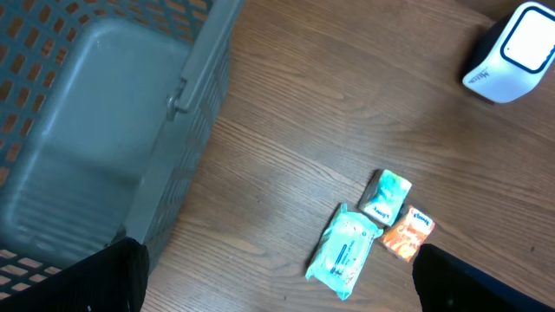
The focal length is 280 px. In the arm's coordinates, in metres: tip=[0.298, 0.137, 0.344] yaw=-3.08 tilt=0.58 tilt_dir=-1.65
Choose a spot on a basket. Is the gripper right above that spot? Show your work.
Basket: at (87, 130)
Going straight down, the gripper lands at: (258, 204)
Gap right in the image ≈ -0.255 m
Gap up in the image ≈ 0.108 m
Image right, in the arm's axes = (cos(yaw), sin(yaw)) = (cos(-3.08), sin(-3.08)) = (-0.998, -0.062)
Image up, in the arm's axes = (-sin(yaw), cos(yaw)) = (0.062, -0.998)
Move = gap right × image right + gap up × image up = -0.255 × (-0.998, -0.062) + 0.108 × (0.062, -0.998) = (0.261, -0.092) m
Target = tip + move = (0.298, 0.137) + (0.261, -0.092) = (0.559, 0.045) m
Distance to move = √(0.261² + (-0.092)²) = 0.277 m
Lined up (within 0.02 m)? 0.277 ≥ 0.02, so no
